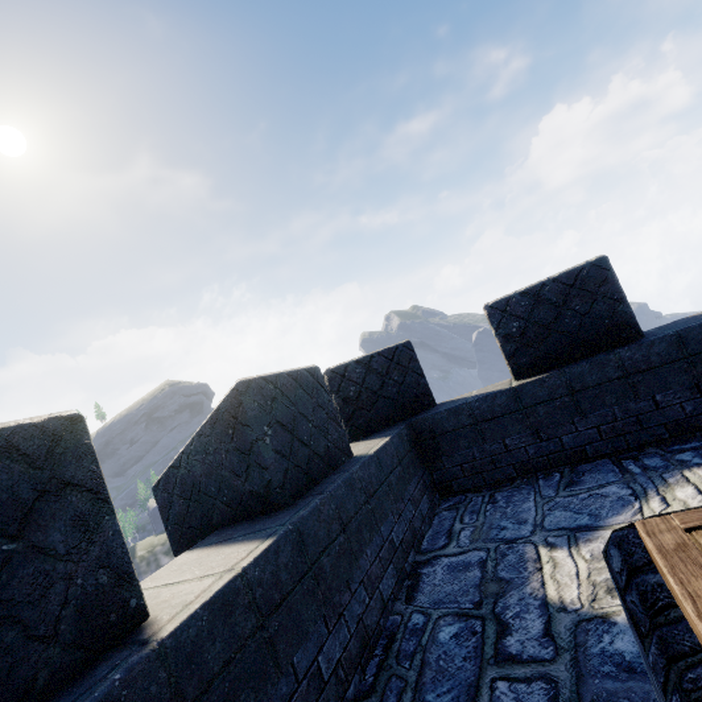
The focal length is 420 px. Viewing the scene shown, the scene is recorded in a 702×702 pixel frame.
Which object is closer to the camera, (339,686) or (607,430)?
(339,686)

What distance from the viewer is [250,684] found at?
5.85ft

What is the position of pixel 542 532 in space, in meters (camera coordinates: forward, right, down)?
(3.47, 1.55, 1.49)

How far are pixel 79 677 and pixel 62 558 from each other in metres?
0.41

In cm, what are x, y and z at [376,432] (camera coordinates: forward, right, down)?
(540, 31, 106)

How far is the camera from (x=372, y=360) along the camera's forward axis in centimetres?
561

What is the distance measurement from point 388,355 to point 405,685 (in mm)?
3839

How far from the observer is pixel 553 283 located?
4878mm

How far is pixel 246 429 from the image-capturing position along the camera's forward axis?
3.02m

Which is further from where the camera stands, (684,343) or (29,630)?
(684,343)

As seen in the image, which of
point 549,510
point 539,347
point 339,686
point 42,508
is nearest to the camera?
point 42,508

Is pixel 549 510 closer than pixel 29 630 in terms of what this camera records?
No

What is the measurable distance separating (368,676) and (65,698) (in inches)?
69.7

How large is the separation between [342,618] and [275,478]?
0.97m

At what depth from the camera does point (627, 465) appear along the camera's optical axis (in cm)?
418

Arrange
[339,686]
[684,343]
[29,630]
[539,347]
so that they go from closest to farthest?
1. [29,630]
2. [339,686]
3. [684,343]
4. [539,347]

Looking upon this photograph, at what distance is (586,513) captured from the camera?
3.52 metres

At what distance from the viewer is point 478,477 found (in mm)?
5000

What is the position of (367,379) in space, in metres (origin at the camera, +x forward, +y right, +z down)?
(5.52, 0.20, 0.39)

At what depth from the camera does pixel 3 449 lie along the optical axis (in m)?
1.54

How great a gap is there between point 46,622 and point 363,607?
194cm

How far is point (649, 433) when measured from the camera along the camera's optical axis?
14.4 ft

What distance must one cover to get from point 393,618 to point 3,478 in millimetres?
2642
